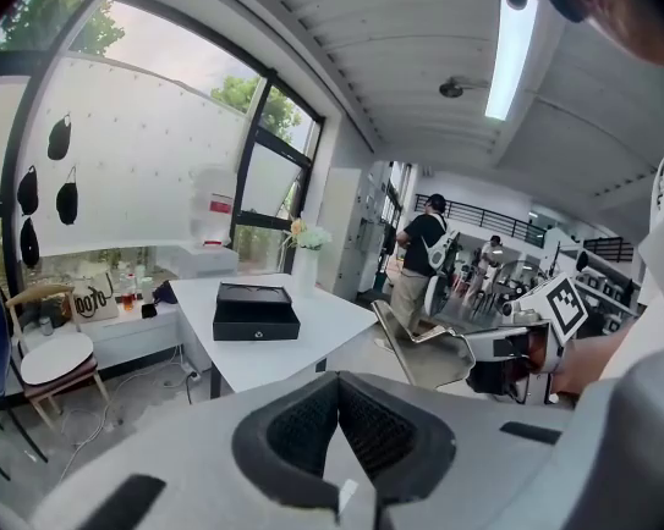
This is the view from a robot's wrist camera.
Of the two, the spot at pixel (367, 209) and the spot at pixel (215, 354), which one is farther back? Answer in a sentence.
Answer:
The spot at pixel (367, 209) is further.
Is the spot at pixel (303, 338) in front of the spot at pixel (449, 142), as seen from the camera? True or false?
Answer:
true
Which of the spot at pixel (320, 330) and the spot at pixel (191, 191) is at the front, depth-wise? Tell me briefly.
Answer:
The spot at pixel (320, 330), it seems.
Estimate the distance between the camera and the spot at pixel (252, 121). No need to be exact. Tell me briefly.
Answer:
140 cm, roughly.
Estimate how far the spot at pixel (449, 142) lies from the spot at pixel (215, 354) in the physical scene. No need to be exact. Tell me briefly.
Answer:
358 cm
